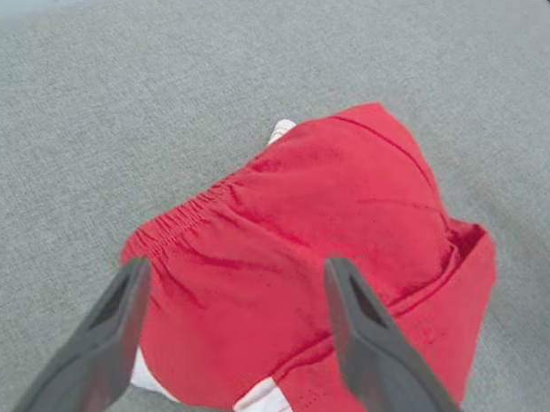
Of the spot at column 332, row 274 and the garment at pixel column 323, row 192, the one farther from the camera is the garment at pixel column 323, row 192.
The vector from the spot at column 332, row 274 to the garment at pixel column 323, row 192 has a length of 82 mm.
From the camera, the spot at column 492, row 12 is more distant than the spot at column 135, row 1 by 121 mm.
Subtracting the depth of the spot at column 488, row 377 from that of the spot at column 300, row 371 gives -72 mm.
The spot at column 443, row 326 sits 180 mm from the camera.
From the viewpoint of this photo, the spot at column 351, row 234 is 179 mm away.
